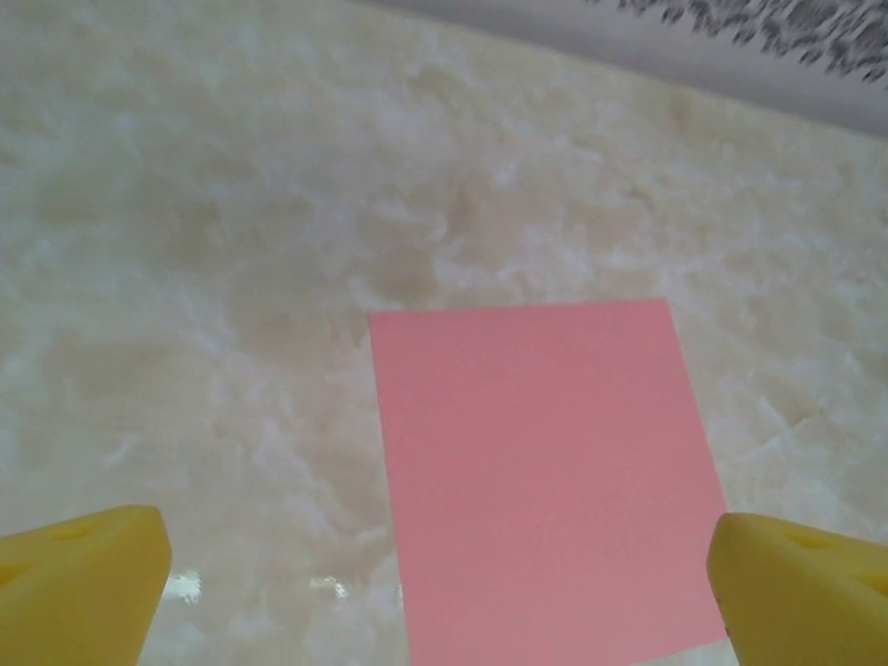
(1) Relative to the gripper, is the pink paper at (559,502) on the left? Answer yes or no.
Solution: no
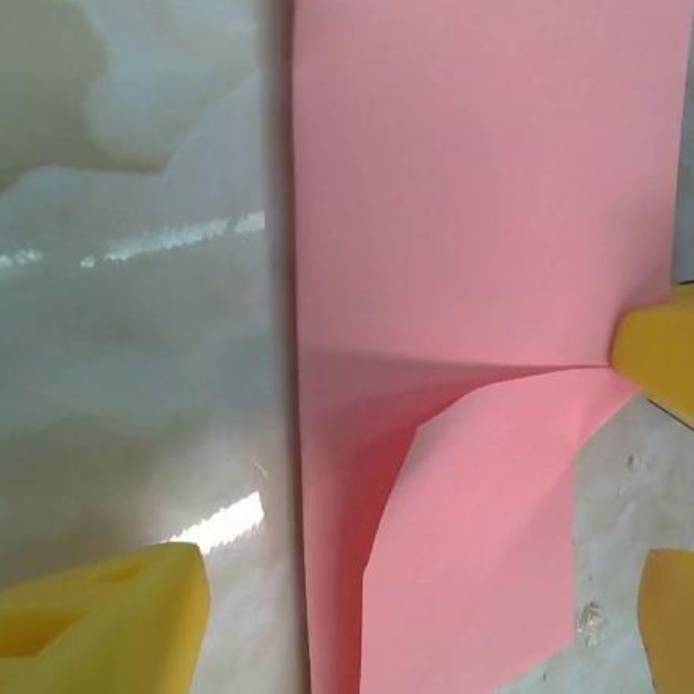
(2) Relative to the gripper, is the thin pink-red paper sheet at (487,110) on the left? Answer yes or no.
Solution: no
